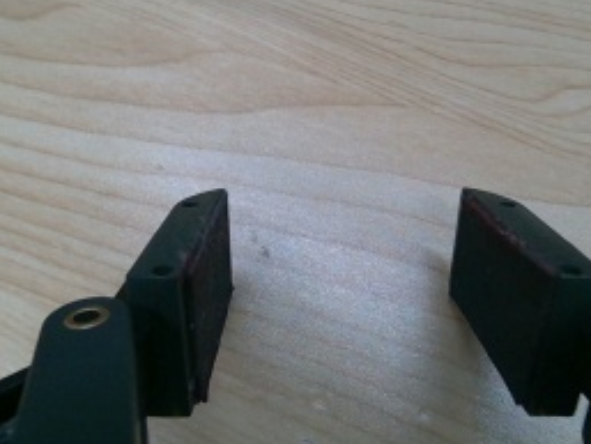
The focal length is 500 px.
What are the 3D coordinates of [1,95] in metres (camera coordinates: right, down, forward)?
(-0.083, -0.036, 0.140)

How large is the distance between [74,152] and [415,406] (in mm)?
102

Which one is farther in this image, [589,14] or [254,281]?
[589,14]

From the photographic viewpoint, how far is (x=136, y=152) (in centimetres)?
12.9

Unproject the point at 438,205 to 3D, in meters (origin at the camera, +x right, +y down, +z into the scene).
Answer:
(0.034, -0.004, 0.119)

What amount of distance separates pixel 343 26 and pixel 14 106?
0.097m

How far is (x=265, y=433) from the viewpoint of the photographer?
0.097 metres

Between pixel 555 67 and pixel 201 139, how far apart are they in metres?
0.101

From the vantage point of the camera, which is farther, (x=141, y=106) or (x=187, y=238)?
(x=141, y=106)

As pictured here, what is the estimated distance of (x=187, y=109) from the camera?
0.446 feet

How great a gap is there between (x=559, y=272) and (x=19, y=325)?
10.5 centimetres

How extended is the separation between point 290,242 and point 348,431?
0.042 m

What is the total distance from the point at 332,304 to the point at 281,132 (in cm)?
4.9

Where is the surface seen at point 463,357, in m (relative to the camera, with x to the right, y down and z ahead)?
(0.034, 0.028, 0.102)

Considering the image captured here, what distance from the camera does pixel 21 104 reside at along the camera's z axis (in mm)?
138

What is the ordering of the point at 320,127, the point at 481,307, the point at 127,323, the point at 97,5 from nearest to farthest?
the point at 127,323, the point at 481,307, the point at 320,127, the point at 97,5

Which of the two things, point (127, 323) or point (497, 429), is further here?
point (497, 429)

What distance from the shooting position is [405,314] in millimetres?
107

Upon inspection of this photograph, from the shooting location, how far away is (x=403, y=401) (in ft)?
0.323

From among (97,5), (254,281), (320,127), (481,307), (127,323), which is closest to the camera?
(127,323)

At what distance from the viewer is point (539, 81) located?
0.137 meters

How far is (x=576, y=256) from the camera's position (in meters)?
0.071

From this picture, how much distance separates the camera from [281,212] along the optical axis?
0.120m
